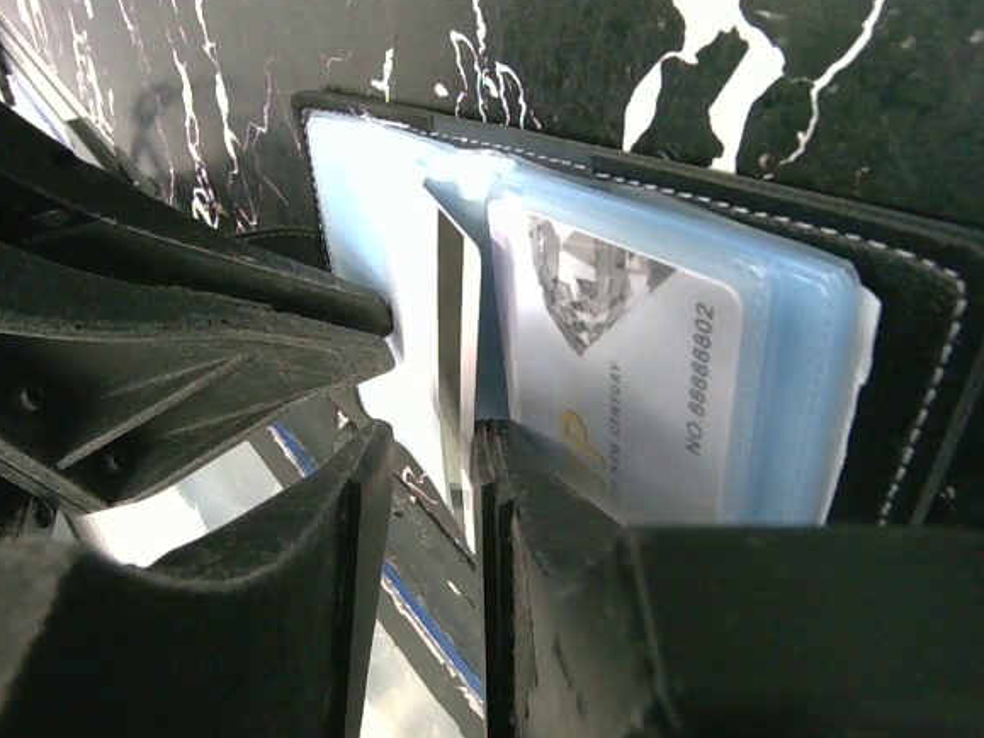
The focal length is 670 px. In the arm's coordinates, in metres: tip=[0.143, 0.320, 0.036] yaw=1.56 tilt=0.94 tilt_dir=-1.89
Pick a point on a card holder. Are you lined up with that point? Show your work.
Card holder: pixel (937, 274)
Where the gripper would land, going straight down: (462, 413)
Offset right in the picture ≈ 0.071 m
Offset up in the picture ≈ 0.065 m
Picture right, in the arm's axes = (cos(yaw), sin(yaw)) = (cos(1.56), sin(1.56)) = (0.011, 1.000)
Picture up, in the arm's axes = (-sin(yaw), cos(yaw)) = (-1.000, 0.011)
Move = offset right × picture right + offset up × picture up = 0.071 × (0.011, 1.000) + 0.065 × (-1.000, 0.011) = (-0.064, 0.072) m
Target = tip + move = (0.143, 0.320) + (-0.064, 0.072) = (0.079, 0.392) m
Distance to move = √((-0.064)² + 0.072²) = 0.096 m
Lined up (within 0.02 m)? 0.096 ≥ 0.02, so no
